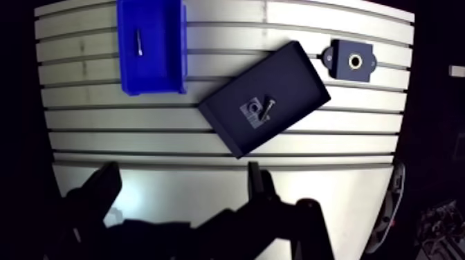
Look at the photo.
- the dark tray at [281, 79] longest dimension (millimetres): 212
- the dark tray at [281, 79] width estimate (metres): 0.129
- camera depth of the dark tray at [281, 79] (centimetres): 46.7
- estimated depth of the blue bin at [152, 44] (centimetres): 43.7
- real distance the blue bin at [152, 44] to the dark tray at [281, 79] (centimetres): 24.1
